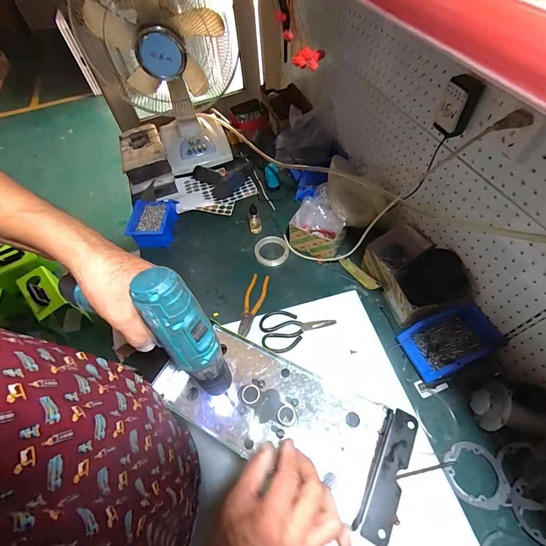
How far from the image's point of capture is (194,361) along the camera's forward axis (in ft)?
1.016

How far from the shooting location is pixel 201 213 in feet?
3.215

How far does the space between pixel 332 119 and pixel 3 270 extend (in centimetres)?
163.1

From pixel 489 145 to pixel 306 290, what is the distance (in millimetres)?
489

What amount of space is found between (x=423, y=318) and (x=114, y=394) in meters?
0.631

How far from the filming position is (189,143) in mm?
1089

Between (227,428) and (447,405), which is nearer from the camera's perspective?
(227,428)

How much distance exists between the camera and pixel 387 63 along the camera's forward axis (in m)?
0.714

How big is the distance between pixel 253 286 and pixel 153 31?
2.212ft

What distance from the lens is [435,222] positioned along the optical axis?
0.728m

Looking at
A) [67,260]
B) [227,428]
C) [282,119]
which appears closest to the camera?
[67,260]

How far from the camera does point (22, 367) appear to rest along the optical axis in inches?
8.32

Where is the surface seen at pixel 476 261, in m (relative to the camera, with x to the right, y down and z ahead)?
(0.440, -0.025, 0.644)

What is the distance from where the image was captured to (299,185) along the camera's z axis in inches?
39.67

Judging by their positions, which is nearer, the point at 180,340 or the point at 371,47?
the point at 180,340

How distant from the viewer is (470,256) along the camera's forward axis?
2.146 ft

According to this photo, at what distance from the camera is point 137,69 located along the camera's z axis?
845 mm

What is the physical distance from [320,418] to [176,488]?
192mm

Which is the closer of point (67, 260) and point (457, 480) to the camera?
point (67, 260)

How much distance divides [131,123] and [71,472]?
1.533 m

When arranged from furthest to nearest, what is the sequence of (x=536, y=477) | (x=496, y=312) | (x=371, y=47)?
(x=371, y=47) > (x=496, y=312) > (x=536, y=477)

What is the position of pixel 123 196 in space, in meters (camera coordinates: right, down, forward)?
(-1.010, -0.513, 2.006)

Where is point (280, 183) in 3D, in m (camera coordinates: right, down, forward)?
(0.026, -0.310, 1.034)
